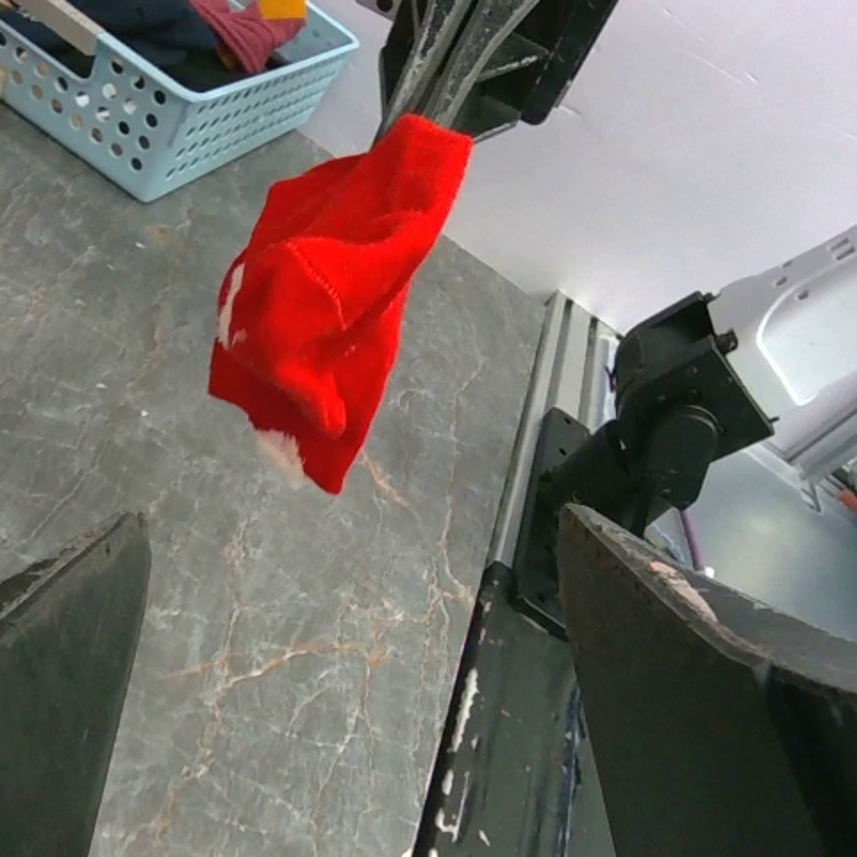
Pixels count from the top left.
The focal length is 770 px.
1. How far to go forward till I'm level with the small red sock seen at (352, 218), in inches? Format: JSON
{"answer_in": 3.0}
